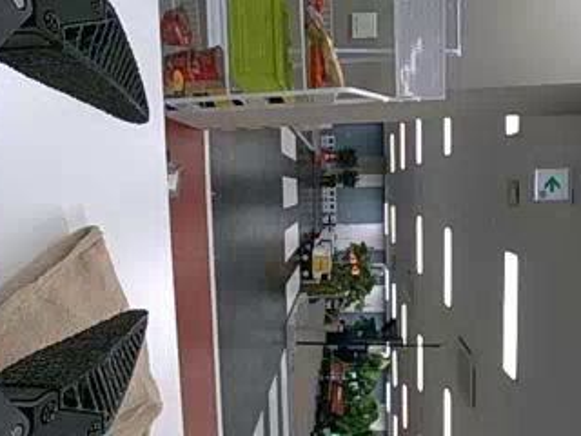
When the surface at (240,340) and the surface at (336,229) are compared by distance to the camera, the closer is the surface at (240,340).
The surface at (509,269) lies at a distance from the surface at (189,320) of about three hundred twelve centimetres.
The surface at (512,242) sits three hundred eighty-five centimetres from the camera.
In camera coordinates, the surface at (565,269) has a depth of two hundred ninety-one centimetres.
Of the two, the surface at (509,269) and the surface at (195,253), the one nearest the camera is the surface at (195,253).
